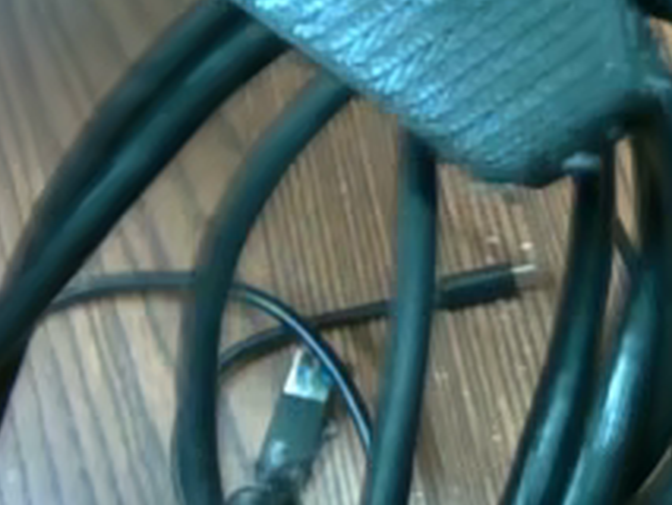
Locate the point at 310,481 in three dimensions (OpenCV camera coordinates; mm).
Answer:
(-5, 64, 300)

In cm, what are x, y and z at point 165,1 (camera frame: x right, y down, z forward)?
(-5.8, -8.9, 37.3)

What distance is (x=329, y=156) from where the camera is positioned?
338 millimetres

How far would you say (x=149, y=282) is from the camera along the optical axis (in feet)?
1.09

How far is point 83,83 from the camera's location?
364mm

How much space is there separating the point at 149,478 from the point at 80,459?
0.069 feet

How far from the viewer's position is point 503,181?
79 millimetres

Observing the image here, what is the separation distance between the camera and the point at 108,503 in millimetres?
308

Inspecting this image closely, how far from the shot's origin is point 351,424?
30.3cm

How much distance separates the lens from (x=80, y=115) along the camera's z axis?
14.16 inches

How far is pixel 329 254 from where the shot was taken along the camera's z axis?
12.83 inches

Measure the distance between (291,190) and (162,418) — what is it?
0.258 ft

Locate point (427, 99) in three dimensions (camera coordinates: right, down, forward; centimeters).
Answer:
(0.7, -1.2, 7.8)

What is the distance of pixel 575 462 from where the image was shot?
0.09 metres
